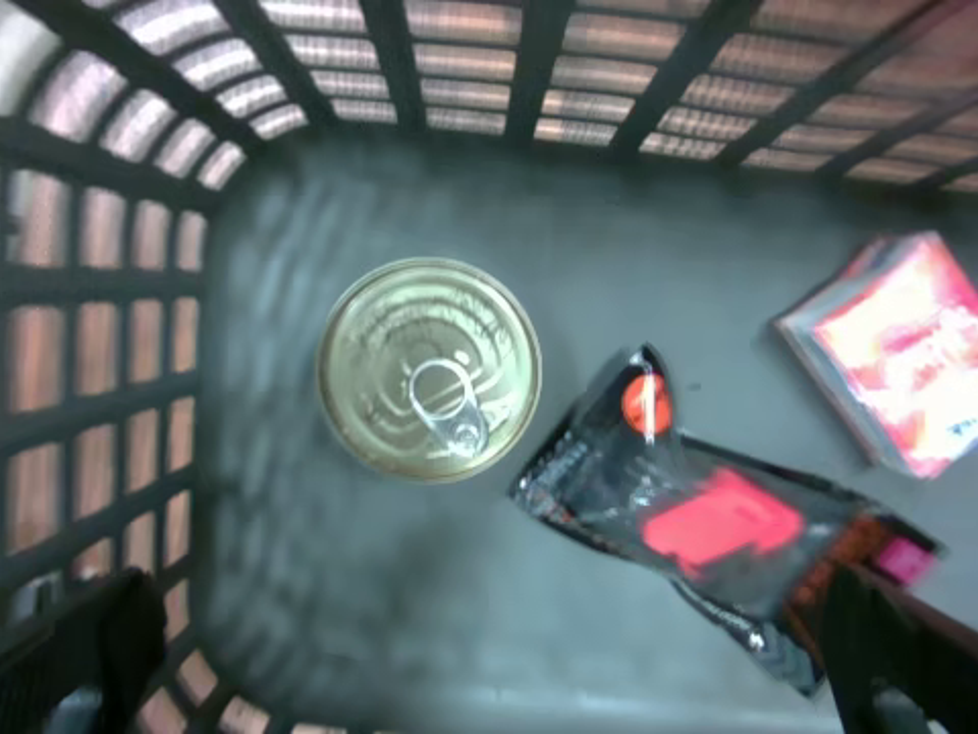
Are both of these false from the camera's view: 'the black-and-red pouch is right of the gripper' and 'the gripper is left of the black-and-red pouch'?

No

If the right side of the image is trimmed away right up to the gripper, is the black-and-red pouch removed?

Yes

